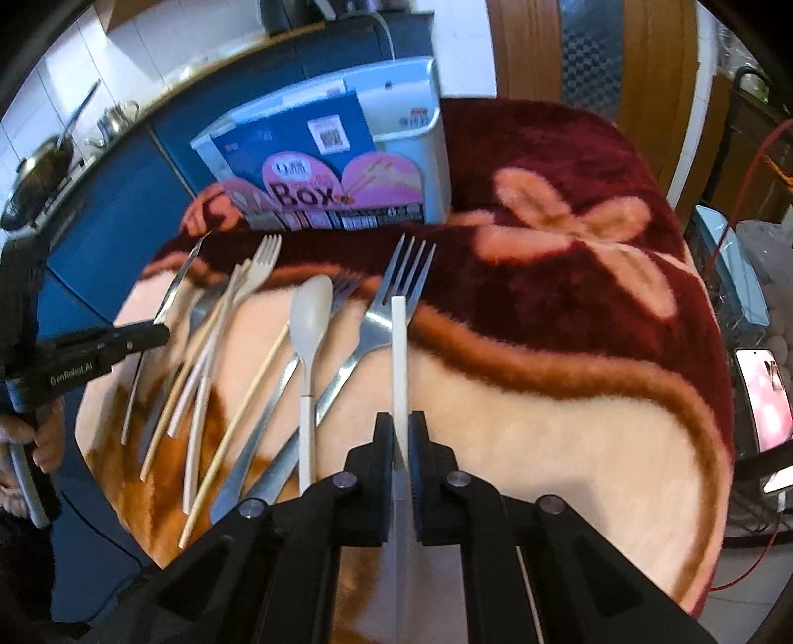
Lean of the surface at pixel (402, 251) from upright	90 degrees
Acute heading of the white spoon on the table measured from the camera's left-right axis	89 degrees
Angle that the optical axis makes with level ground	56 degrees
